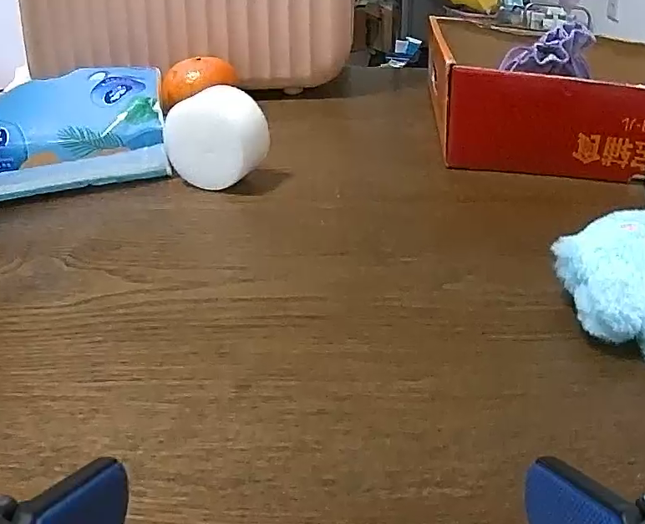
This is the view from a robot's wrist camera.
(1) What's the camera's distance to pixel <65, 276>? I need it in cm.
Solution: 29.8 cm.
(2) Next: depth of pixel <161, 272> minus depth of pixel <85, 425>. I need it in cm.
Solution: 9.0 cm.
(3) what is distance of pixel <320, 262> to the camera
I need it in cm.
Solution: 30.3 cm.
(4) How far do you reckon pixel <65, 276> is from pixel <444, 13>? I need it in cm.
Solution: 289.7 cm.
(5) Tell me how far into the scene pixel <327, 201> sits, measured from the camera. I need it in cm.
Solution: 36.4 cm.
